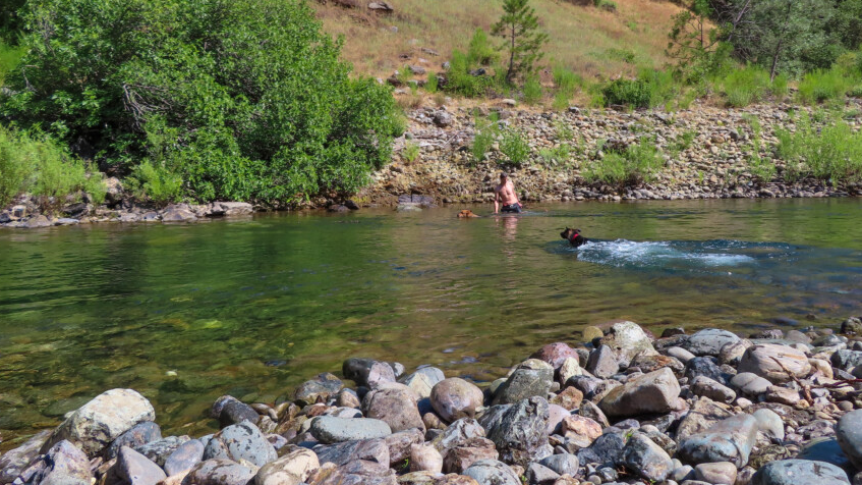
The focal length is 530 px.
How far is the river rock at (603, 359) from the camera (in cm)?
389.5
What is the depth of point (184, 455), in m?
2.768
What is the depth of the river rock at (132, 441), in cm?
297.3
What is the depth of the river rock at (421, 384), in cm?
377.0
